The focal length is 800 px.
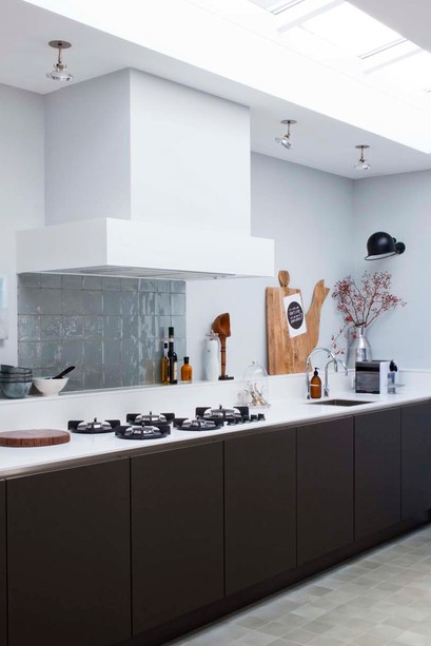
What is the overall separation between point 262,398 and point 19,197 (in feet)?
5.91

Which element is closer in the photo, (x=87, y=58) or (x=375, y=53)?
(x=87, y=58)

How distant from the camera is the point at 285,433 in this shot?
396 cm

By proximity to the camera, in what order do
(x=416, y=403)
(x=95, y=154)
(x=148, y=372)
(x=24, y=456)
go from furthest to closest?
(x=416, y=403), (x=148, y=372), (x=95, y=154), (x=24, y=456)

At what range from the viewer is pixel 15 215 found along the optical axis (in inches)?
148

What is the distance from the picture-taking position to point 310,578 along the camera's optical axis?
423 cm

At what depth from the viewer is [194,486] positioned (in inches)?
135

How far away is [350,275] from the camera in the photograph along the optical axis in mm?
5953

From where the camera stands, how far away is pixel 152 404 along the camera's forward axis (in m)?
4.11

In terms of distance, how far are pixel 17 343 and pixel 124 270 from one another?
60 centimetres

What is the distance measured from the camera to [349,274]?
19.5ft

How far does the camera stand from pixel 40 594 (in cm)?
280

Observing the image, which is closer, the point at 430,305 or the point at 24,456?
the point at 24,456

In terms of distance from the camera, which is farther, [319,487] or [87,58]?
[319,487]

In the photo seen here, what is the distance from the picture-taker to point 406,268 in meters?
5.70

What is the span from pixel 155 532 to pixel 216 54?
2.06 meters

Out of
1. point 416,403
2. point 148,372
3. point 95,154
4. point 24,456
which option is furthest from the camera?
point 416,403

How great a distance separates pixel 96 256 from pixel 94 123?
0.67 m

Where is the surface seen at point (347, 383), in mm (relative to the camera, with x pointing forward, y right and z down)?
(5681, 945, 430)

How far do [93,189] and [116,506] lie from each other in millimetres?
1437

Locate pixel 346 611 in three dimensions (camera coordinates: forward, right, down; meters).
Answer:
(3.73, 0.61, 1.35)

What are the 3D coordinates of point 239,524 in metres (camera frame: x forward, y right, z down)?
(3.67, 0.11, 0.92)

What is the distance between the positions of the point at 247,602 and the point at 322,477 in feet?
2.55
